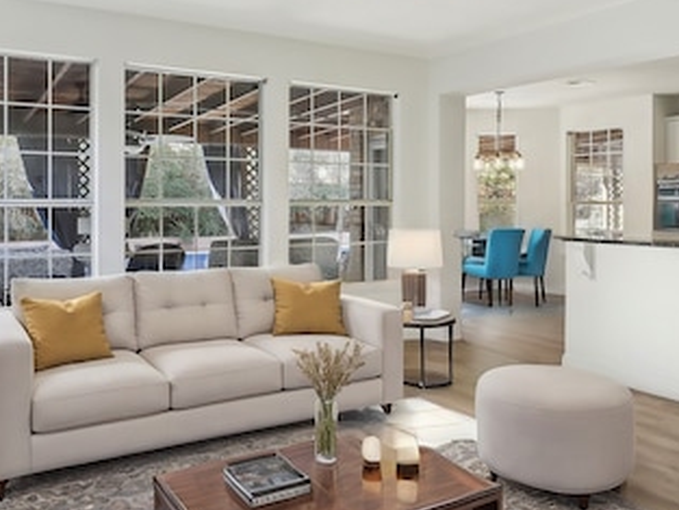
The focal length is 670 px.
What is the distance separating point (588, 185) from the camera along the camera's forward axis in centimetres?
883

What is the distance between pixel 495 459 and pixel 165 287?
6.72ft

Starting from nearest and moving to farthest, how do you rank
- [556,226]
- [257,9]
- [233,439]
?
[233,439] < [257,9] < [556,226]

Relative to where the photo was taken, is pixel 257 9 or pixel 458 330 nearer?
pixel 257 9

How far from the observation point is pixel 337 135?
5823 millimetres

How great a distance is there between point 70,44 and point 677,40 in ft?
12.7

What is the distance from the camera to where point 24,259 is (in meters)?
4.39

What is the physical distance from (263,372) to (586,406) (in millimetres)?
1606

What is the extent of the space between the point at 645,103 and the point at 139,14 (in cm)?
593

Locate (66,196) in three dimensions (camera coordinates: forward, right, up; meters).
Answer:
(4.48, -1.87, 0.41)

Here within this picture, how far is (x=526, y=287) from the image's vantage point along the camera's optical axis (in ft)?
32.0

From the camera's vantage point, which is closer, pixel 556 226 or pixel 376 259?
pixel 376 259

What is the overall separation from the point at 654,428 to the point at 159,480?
115 inches

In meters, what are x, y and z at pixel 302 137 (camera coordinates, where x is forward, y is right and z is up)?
(5.57, -0.32, 1.00)

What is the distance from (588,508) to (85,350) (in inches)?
96.2

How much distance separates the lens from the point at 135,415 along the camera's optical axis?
3270 mm

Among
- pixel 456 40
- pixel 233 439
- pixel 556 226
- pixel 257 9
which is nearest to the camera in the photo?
pixel 233 439

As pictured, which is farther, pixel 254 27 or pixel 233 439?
pixel 254 27

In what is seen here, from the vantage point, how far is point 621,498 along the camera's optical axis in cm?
308

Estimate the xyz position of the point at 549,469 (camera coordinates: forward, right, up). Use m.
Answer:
(2.95, 0.87, -0.88)

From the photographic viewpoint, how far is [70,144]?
4465 mm

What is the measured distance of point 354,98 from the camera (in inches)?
232

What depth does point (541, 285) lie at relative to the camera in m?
8.90
